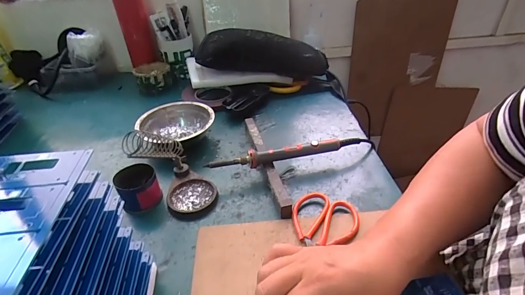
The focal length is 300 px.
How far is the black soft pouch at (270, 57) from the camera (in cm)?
62.8
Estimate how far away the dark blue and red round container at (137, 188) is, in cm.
40.2
